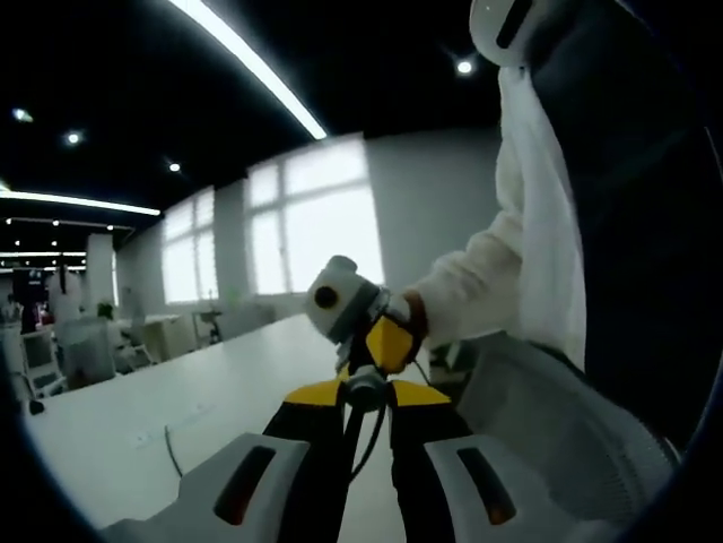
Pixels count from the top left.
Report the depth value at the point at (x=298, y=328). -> Close to 1.579 m.
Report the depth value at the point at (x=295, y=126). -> Close to 2.273 m.
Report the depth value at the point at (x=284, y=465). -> Close to 0.045 m.
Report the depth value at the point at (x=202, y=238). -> Close to 2.915 m.
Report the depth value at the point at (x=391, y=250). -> Close to 2.367 m.
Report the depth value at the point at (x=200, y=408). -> Close to 0.479 m.
